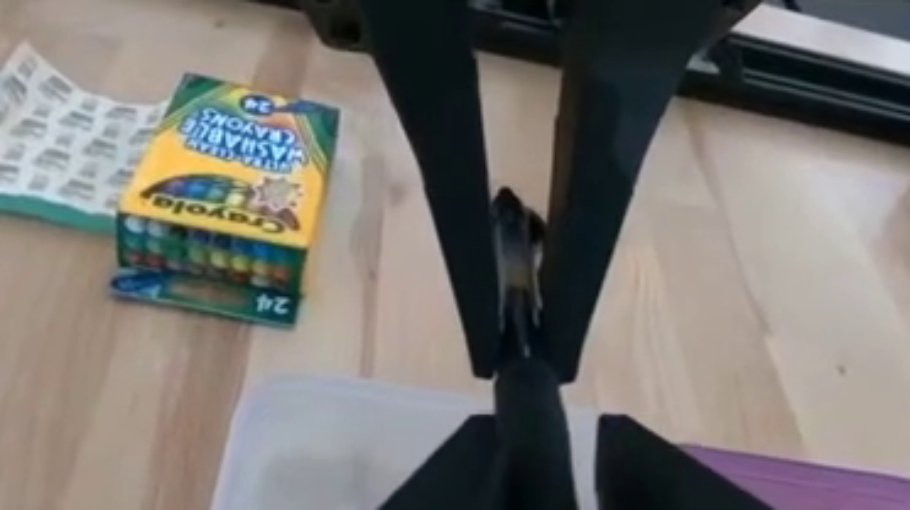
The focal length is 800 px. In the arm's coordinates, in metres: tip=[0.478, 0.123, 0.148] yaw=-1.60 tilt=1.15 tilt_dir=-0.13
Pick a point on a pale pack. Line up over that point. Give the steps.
Pale pack: pixel (25, 133)
Going straight down, the gripper lands at: (546, 443)
Gap right in the image ≈ -0.169 m
Gap up in the image ≈ 0.219 m
Image right, in the arm's axes = (cos(yaw), sin(yaw)) = (cos(-1.60), sin(-1.60)) = (-0.029, -1.000)
Image up, in the arm's axes = (-sin(yaw), cos(yaw)) = (1.000, -0.029)
Move = gap right × image right + gap up × image up = -0.169 × (-0.029, -1.000) + 0.219 × (1.000, -0.029) = (0.224, 0.163) m
Target = tip + move = (0.478, 0.123) + (0.224, 0.163) = (0.702, 0.286) m
Distance to move = √(0.224² + 0.163²) = 0.277 m
Already lined up (within 0.02 m)? 0.277 ≥ 0.02, so no
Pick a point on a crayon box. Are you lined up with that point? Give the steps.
Crayon box: pixel (224, 194)
Going straight down, the gripper lands at: (546, 443)
Gap right in the image ≈ -0.083 m
Gap up in the image ≈ 0.189 m
Image right, in the arm's axes = (cos(yaw), sin(yaw)) = (cos(-1.60), sin(-1.60)) = (-0.029, -1.000)
Image up, in the arm's axes = (-sin(yaw), cos(yaw)) = (1.000, -0.029)
Move = gap right × image right + gap up × image up = -0.083 × (-0.029, -1.000) + 0.189 × (1.000, -0.029) = (0.191, 0.078) m
Target = tip + move = (0.478, 0.123) + (0.191, 0.078) = (0.669, 0.201) m
Distance to move = √(0.191² + 0.078²) = 0.206 m
Lined up (within 0.02 m)? 0.206 ≥ 0.02, so no
